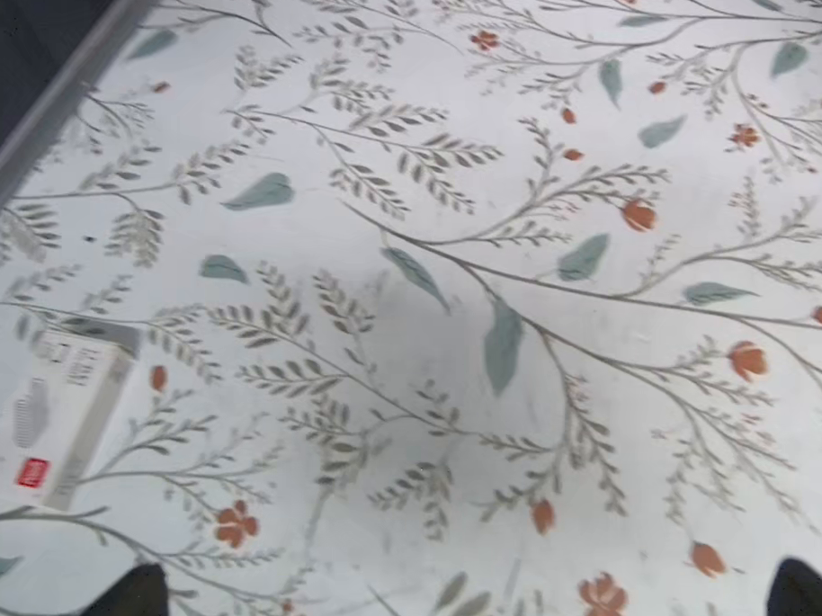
I need the width of the white box.
Answer: Around 1.3 in.
How far is the white box from me, looking through this camera?
Answer: Around 8.2 in.
